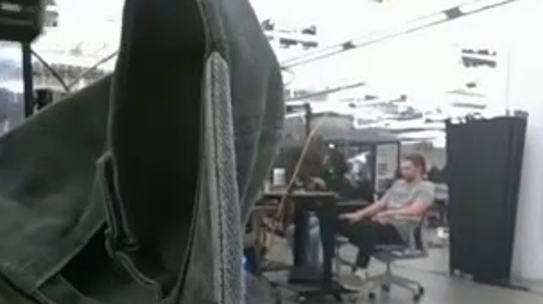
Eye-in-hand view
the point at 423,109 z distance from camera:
5.56 metres
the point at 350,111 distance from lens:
5.52 metres
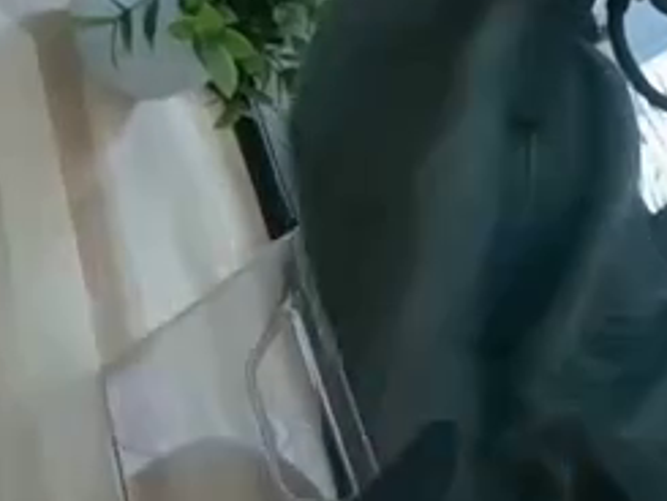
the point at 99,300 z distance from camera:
0.41 metres
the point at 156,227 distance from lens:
0.50 metres
